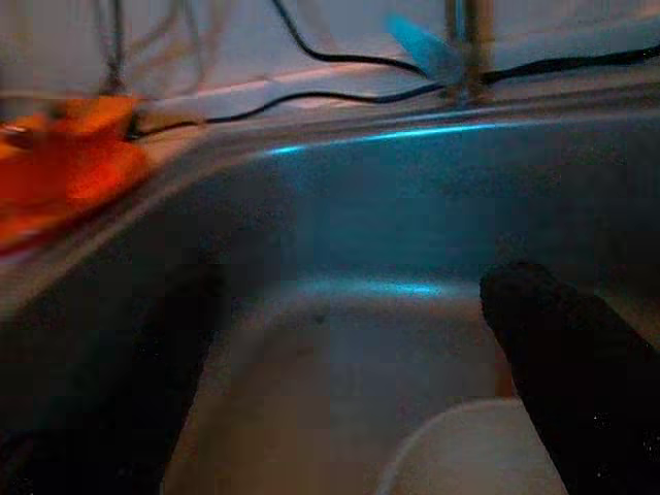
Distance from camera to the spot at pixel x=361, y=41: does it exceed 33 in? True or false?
False
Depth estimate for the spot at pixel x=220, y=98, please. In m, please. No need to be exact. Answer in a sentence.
The camera is separated from the spot at pixel x=220, y=98 by 0.45 m.
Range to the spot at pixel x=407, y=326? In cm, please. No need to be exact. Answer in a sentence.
The spot at pixel x=407, y=326 lies at roughly 37 cm from the camera.
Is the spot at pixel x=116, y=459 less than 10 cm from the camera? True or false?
True
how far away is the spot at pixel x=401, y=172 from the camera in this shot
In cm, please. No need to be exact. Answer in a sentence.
Relative to the camera, the spot at pixel x=401, y=172 sits at a depth of 33 cm.
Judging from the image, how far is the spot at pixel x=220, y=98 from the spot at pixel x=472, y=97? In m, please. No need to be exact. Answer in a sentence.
The distance separating the spot at pixel x=220, y=98 and the spot at pixel x=472, y=97 is roughly 0.26 m.
